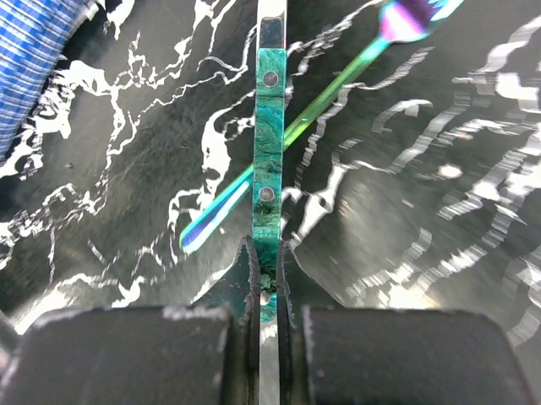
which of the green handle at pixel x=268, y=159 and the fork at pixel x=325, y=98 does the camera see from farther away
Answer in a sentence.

In this photo, of the green handle at pixel x=268, y=159 and the fork at pixel x=325, y=98, the more distant one is the fork.

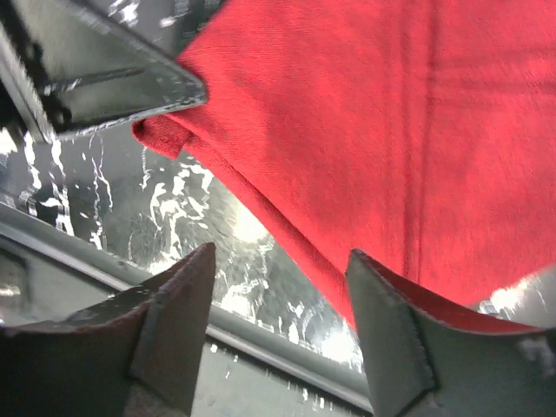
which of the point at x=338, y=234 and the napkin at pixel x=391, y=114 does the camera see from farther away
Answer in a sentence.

In this photo, of the point at x=338, y=234 and the napkin at pixel x=391, y=114, the more distant one is the point at x=338, y=234.

